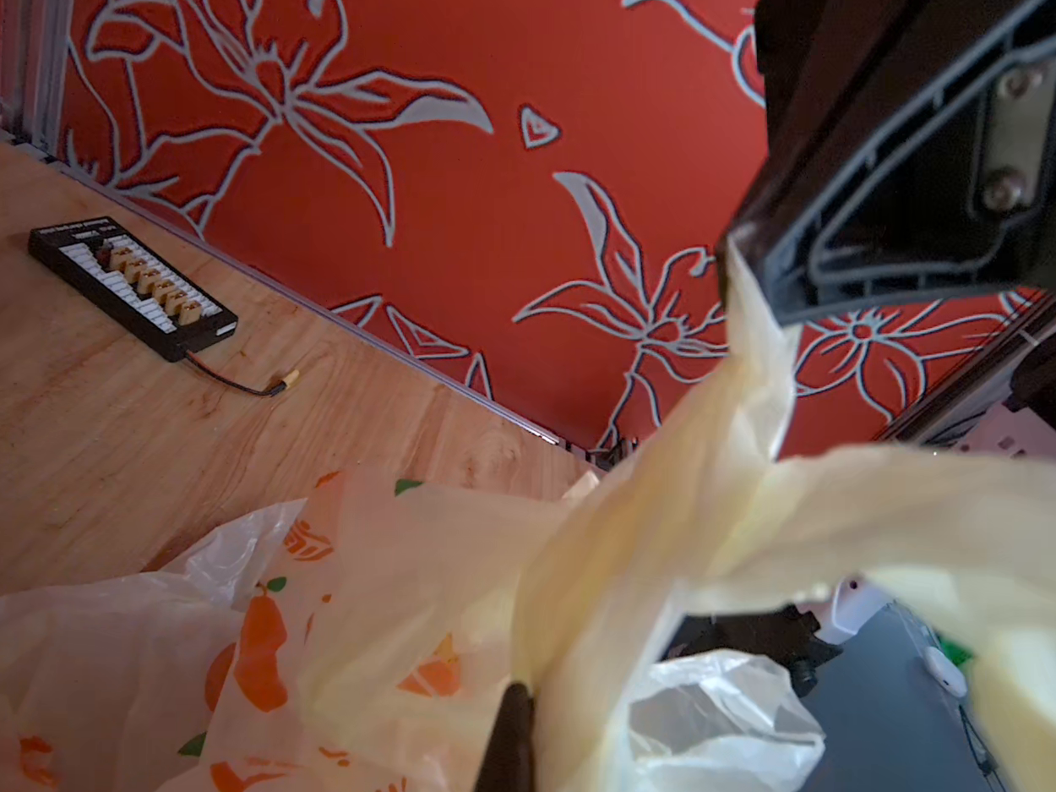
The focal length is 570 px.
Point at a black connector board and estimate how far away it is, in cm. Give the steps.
Location: (101, 260)
Opposite edges: (57, 225), (210, 344)
Size in the image = √((210 - 57)² + (344 - 225)²) = 194 px
Physical size ≈ 15.1 cm
Distance from the camera = focal length × physical size / size in the image = 570 × 15.1 / 194 = 44.4 cm
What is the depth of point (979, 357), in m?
0.663
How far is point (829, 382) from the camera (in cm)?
70.0
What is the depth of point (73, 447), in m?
0.367
